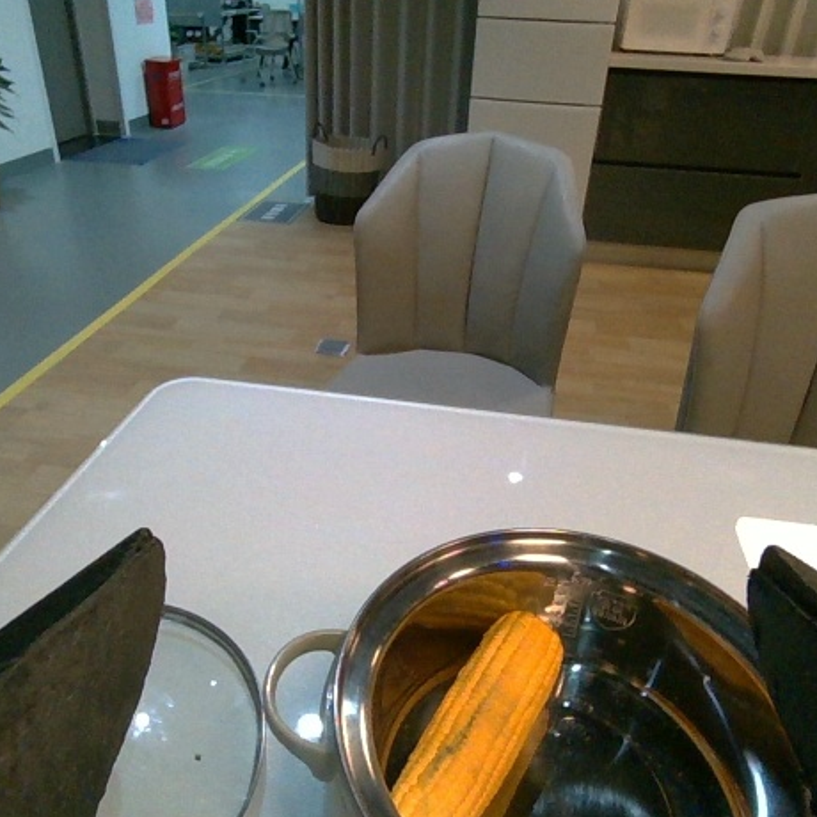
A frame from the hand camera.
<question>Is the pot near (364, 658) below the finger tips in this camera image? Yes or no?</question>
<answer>Yes.</answer>
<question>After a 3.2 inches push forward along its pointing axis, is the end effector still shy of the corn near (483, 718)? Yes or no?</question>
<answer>yes</answer>
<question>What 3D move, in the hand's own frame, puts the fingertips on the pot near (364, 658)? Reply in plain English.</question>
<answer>0.8 inches to the left, 8.4 inches down and 6.6 inches forward in the hand's frame.</answer>
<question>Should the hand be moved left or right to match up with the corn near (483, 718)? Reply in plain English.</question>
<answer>The corn near (483, 718)? right.</answer>
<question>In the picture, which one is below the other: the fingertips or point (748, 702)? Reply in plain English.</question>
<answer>Point (748, 702) appears below the fingertips in the picture.</answer>
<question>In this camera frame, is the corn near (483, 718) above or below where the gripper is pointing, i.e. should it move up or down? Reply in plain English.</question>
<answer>That's a move down.</answer>
